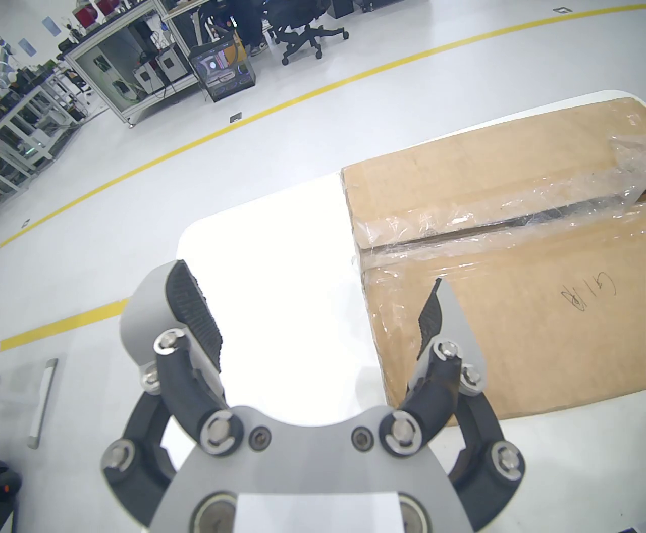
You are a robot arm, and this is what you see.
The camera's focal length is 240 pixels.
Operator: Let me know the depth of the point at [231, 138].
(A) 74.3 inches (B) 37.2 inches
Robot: A
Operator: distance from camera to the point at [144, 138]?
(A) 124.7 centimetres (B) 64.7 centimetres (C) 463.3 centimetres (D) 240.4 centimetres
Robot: D
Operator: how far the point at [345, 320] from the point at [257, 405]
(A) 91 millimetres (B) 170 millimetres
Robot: B
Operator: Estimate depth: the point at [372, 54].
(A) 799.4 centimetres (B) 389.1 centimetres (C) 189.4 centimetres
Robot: C
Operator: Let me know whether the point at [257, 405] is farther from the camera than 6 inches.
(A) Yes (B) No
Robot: A
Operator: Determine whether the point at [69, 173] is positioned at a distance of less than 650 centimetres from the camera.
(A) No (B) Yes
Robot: B
